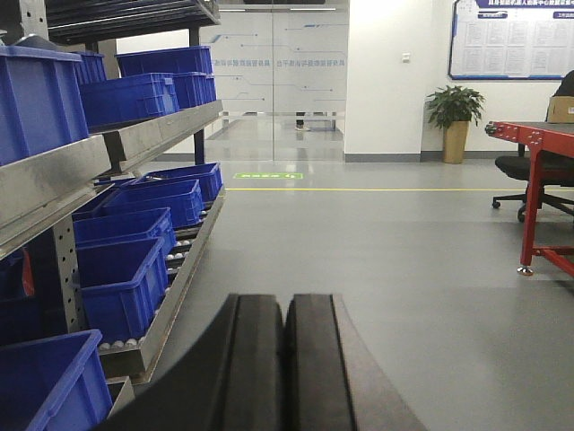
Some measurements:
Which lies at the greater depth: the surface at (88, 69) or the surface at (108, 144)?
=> The surface at (88, 69)
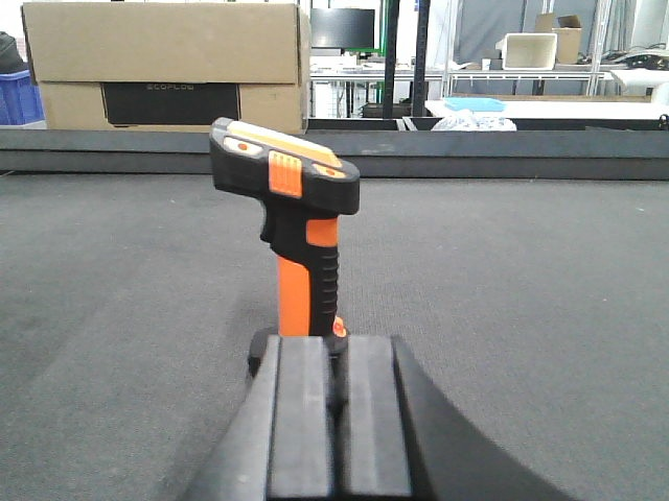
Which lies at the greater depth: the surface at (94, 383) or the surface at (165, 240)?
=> The surface at (165, 240)
